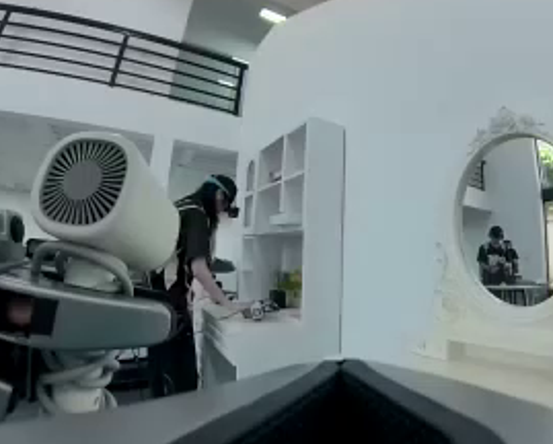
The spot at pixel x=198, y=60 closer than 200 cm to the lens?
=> No
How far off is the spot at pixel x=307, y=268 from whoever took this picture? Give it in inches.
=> 64.9 in
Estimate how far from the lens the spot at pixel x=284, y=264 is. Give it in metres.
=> 2.290 m
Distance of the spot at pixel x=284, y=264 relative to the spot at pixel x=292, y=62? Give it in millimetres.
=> 1825 mm
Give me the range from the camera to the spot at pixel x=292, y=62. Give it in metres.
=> 2.674 m
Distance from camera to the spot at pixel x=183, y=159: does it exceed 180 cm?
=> Yes
